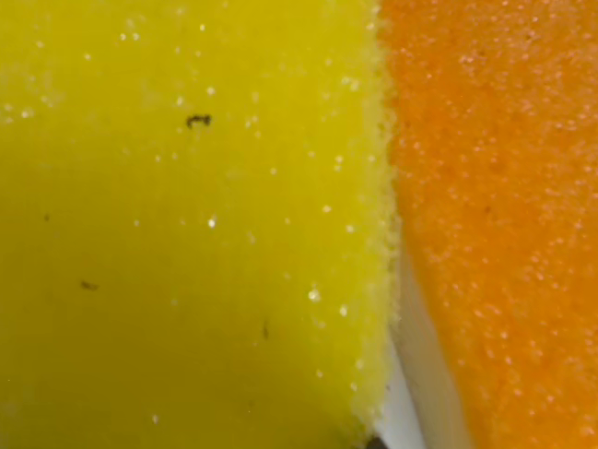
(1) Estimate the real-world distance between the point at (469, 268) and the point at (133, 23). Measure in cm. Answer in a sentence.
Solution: That's roughly 8 cm.
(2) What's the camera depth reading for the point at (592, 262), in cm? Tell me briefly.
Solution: Depth: 14 cm.
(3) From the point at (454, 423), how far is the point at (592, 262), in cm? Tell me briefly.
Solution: Roughly 4 cm in a straight line.
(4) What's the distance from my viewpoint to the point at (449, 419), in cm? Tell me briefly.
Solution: Approximately 13 cm.
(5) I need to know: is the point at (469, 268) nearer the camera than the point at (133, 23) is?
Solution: No.
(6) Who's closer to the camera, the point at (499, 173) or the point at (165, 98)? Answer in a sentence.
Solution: The closer one is the point at (165, 98).
